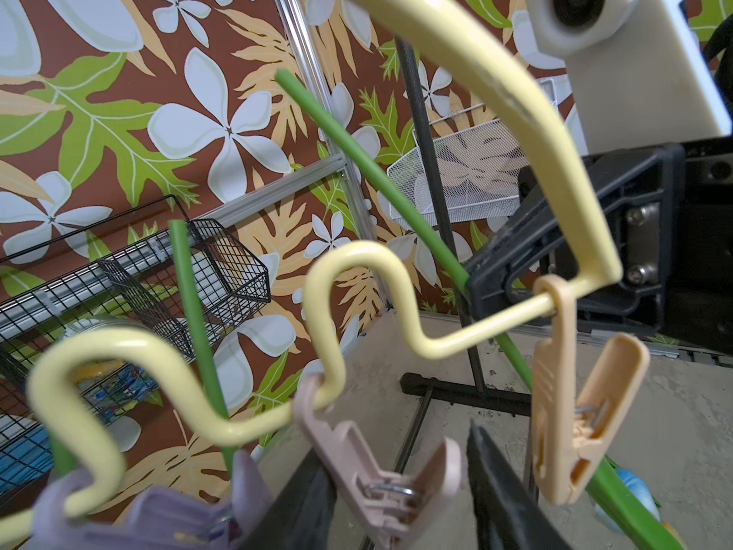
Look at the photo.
Input: Give the vertical distance between the gripper's pointing direction and the pink clothespin located at column 378, row 471 in the hand-mounted camera view.
Output: 0.1 centimeters down.
Input: distance from camera to the pink clothespin located at column 378, row 471?
Output: 8.9 centimeters.
Input: How far left or right should I steer the arm to line up with the pink clothespin located at column 378, row 471?
Output: 0.8 centimeters left.
